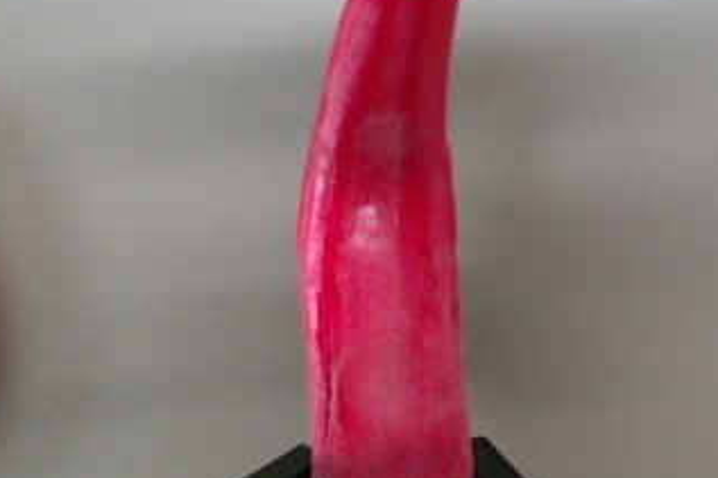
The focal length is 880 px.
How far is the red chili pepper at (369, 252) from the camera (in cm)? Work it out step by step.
Actual size ≈ 2.2 cm
Endpoints: (300, 254), (454, 251)
Size in the image = √((454 − 300)² + (254 − 251)²) = 154 px
Distance from the camera = focal length × actual size ÷ size in the image = 880 × 2.2 ÷ 154 = 12.6 cm
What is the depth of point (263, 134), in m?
0.259
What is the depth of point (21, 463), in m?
0.287
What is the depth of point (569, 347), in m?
0.270
